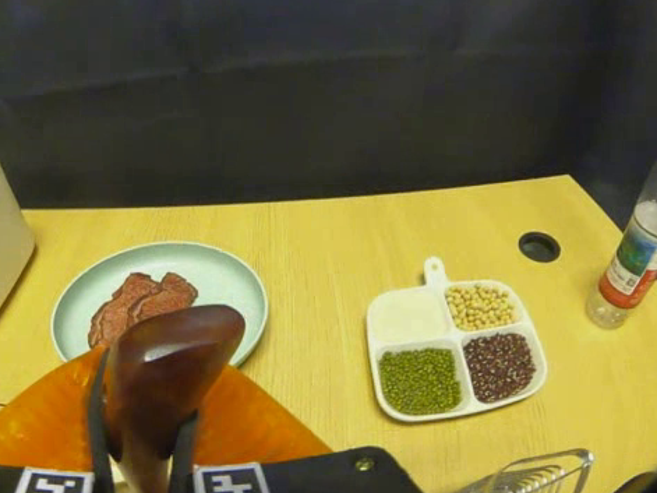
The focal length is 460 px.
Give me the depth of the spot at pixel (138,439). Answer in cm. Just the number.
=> 10
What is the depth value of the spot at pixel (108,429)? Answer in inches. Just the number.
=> 4
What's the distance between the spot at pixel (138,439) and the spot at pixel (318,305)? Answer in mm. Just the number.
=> 387
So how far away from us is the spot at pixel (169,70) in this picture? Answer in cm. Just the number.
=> 55
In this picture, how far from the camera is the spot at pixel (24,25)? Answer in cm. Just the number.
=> 46
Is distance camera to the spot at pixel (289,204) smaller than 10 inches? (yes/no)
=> no
